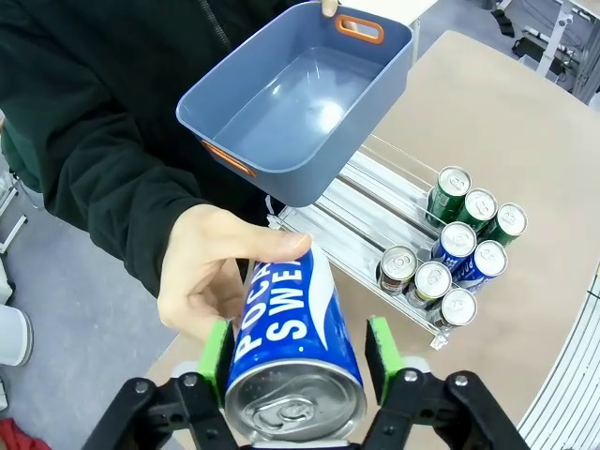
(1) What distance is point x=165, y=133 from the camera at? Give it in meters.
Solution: Point x=165, y=133 sits about 0.451 m away.
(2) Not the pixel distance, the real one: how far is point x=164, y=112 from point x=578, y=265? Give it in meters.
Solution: About 0.783 m apart.
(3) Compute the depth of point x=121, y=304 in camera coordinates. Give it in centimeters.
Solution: About 159.4 cm.
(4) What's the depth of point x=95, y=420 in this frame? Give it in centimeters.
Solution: Approximately 134.3 cm.
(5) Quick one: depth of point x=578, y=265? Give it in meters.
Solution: Around 0.502 m.
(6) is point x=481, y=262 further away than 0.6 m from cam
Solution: no
